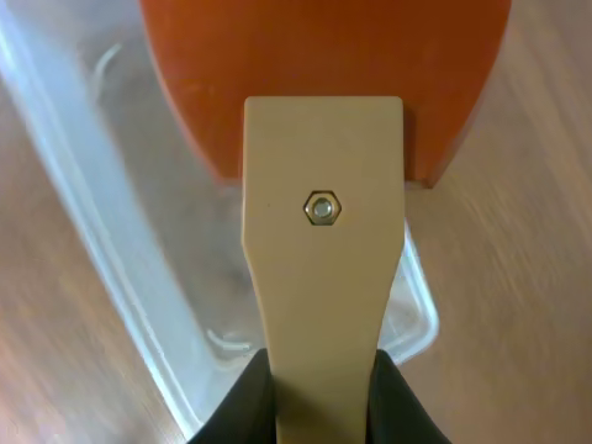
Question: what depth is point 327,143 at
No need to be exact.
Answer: 0.07 metres

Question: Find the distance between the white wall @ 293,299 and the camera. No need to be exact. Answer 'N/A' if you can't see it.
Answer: N/A

